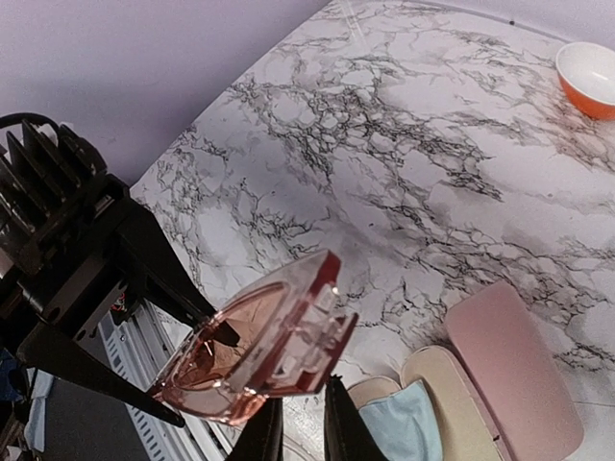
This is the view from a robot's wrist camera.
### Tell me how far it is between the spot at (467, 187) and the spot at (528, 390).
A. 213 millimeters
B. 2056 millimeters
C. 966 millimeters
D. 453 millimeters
A

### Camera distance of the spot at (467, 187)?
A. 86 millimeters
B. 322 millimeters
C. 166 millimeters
B

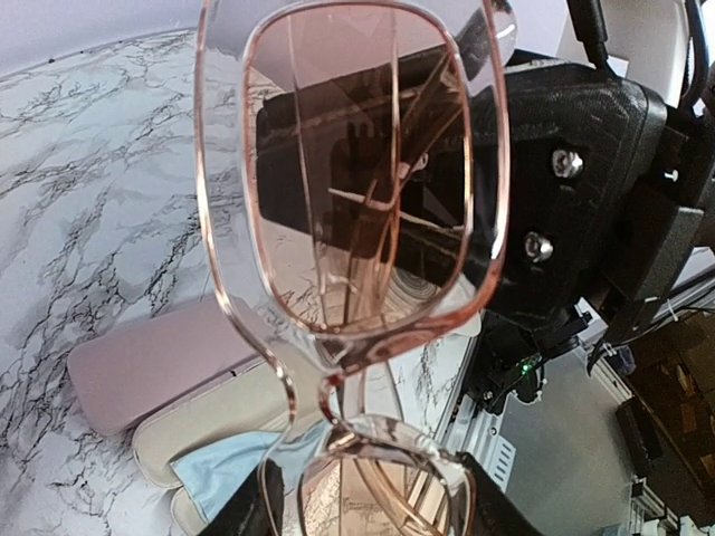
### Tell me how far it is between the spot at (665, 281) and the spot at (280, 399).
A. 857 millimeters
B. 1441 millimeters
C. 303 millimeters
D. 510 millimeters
C

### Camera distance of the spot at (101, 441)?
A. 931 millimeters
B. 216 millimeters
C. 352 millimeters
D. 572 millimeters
B

